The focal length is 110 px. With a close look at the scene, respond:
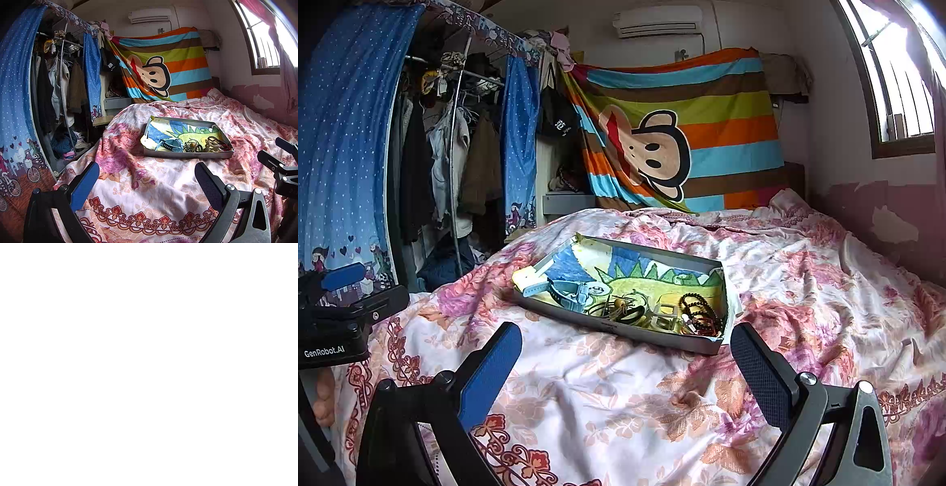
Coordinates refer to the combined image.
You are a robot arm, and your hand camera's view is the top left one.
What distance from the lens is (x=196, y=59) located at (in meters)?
1.513

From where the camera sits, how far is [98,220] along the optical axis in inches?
6.34

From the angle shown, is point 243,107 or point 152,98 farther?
point 152,98

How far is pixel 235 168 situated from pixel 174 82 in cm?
162.8

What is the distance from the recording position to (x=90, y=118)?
1.087 m

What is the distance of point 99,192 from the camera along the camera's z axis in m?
0.221

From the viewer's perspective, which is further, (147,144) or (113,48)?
(113,48)

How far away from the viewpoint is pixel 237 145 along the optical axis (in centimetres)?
38.6

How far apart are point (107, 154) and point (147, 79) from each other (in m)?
1.483

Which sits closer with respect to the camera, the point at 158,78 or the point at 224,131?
the point at 224,131

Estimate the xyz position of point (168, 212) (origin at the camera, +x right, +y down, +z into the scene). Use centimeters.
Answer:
(4.3, 16.1, 18.1)

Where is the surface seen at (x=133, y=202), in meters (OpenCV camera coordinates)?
(-0.030, 0.155, 0.212)

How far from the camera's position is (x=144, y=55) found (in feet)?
4.800

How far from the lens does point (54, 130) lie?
3.213ft

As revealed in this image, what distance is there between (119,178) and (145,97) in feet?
4.392

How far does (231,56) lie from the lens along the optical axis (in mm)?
1166

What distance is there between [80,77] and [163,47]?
132.7cm
